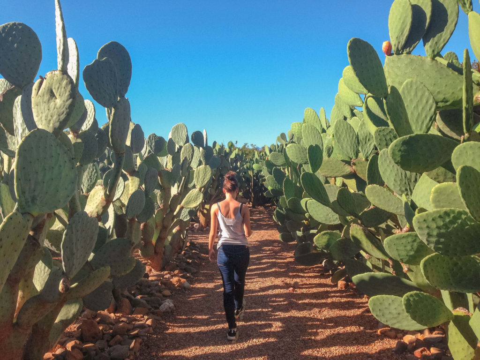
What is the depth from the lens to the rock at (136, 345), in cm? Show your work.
Edge pixels: (139, 337), (133, 351)
Physical size across the view ≈ 11.4 cm
Apparent size = √((139 - 133)² + (351 - 337)²) = 15 px
Focal length ≈ 340 px
Distance from the camera = focal length × physical size / apparent size = 340 × 11.4 / 15 = 258.4 cm
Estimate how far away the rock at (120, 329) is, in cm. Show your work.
Edge pixels: (112, 329), (131, 328)
Physical size across the view ≈ 15.0 cm
Apparent size = √((131 - 112)² + (329 - 328)²) = 19 px
Distance from the camera = focal length × physical size / apparent size = 340 × 15.0 / 19 = 268.4 cm
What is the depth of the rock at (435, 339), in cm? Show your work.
Edge pixels: (423, 339), (445, 339)
Physical size across the view ≈ 15.9 cm
Apparent size = 445 - 423 = 22 px
Distance from the camera = focal length × physical size / apparent size = 340 × 15.9 / 22 = 245.7 cm
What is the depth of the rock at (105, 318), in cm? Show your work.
Edge pixels: (96, 319), (114, 320)
Physical size across the view ≈ 14.6 cm
Apparent size = √((114 - 96)² + (320 - 319)²) = 18 px
Distance from the camera = focal length × physical size / apparent size = 340 × 14.6 / 18 = 275.8 cm
